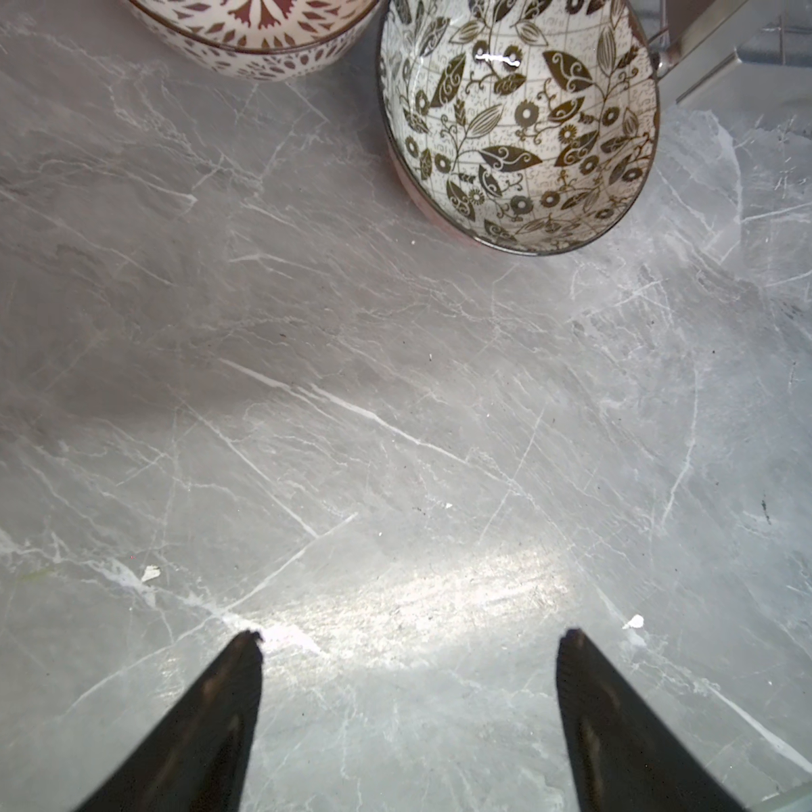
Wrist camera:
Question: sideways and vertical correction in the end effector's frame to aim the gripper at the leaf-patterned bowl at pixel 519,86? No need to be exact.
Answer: 5 cm to the right, then 11 cm up

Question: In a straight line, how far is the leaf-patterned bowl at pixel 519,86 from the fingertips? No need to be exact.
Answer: 23 cm

